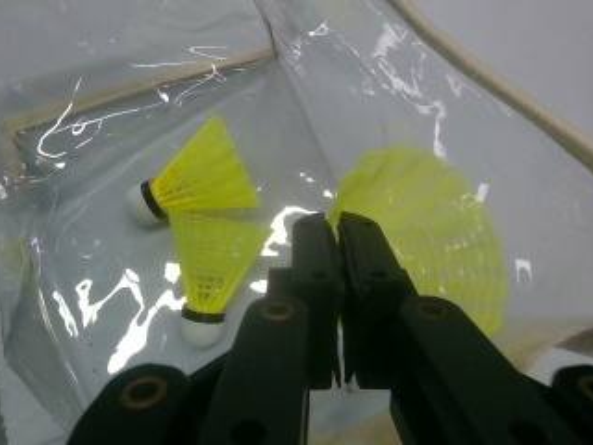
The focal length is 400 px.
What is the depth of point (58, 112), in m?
0.271
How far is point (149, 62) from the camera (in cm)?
29.2
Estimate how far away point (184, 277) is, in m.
0.236
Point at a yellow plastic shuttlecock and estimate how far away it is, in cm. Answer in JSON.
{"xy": [204, 182], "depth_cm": 25.2}
